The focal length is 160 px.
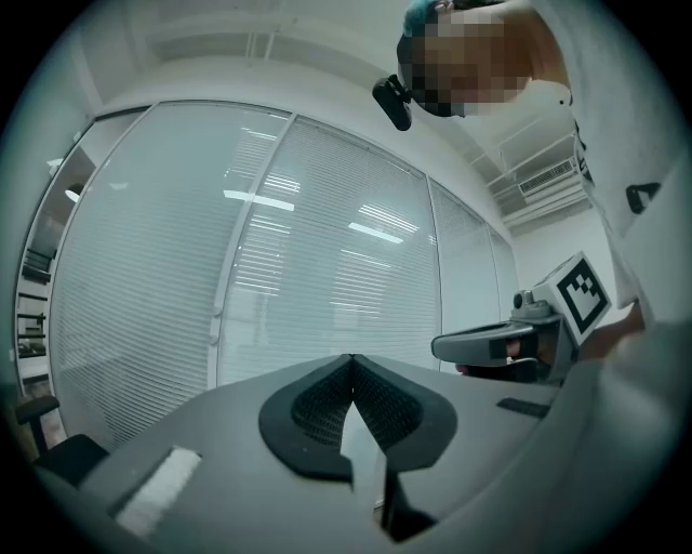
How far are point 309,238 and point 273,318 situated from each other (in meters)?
0.34

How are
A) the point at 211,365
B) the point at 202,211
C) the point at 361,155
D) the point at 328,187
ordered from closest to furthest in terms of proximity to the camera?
the point at 211,365 < the point at 202,211 < the point at 328,187 < the point at 361,155

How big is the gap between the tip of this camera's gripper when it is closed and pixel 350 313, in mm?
564

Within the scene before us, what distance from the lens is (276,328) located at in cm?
53.7

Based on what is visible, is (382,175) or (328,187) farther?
(382,175)

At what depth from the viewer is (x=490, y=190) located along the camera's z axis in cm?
206.0

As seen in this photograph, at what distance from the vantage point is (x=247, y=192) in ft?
1.83

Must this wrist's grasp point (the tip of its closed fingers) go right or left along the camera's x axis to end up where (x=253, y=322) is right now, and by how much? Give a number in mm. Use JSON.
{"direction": "left", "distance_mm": 331}

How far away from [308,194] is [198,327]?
0.68 meters

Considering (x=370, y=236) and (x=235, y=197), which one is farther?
(x=370, y=236)

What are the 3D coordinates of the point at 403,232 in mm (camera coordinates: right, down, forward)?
(321, -250, 880)

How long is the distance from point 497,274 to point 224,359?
7.585 ft

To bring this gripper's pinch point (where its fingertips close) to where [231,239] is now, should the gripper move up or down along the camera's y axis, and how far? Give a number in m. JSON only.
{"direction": "up", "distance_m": 0.185}

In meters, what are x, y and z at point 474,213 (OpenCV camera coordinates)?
(1.357, -0.669, 1.425)

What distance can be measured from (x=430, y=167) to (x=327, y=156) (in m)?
1.03

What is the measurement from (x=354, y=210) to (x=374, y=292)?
1.345 feet

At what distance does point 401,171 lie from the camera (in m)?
1.01

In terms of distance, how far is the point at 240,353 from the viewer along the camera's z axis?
1.537ft

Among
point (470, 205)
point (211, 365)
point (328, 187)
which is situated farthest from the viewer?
point (470, 205)

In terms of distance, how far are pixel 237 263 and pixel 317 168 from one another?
592 mm

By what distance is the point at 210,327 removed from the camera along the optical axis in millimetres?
432

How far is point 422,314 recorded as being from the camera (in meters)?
0.82

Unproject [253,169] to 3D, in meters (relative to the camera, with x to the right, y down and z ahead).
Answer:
(-0.409, -0.469, 0.582)

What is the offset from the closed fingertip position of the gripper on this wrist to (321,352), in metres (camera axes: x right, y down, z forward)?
(-0.105, 0.238, 0.477)

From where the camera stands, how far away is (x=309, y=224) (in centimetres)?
65.9

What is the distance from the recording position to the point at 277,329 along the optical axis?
538mm
